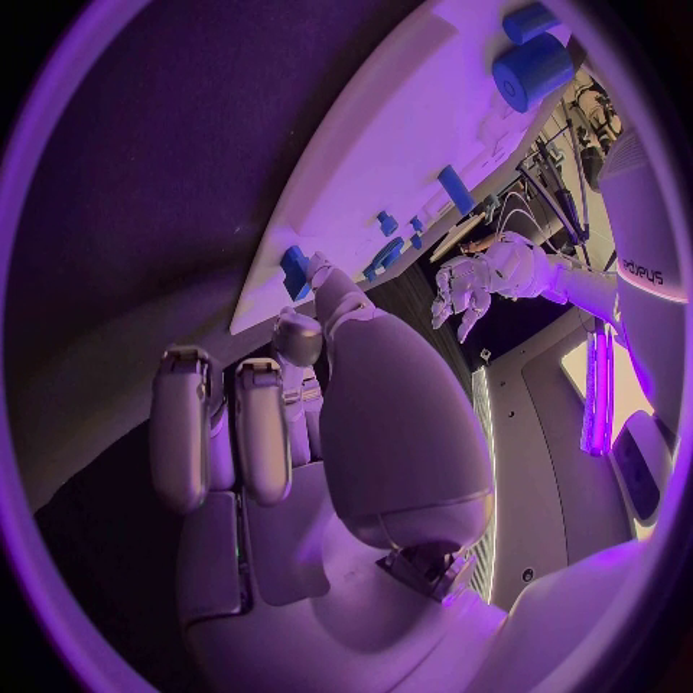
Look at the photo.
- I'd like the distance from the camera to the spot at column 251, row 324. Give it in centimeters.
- 18.7 centimeters
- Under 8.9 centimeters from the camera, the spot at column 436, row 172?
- no
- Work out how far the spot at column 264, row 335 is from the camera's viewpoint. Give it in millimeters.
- 259 millimeters
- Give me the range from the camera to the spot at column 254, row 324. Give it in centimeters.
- 19.8 centimeters
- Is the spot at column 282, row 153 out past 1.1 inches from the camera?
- yes
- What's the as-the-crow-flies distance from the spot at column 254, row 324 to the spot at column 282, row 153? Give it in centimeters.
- 15.7 centimeters
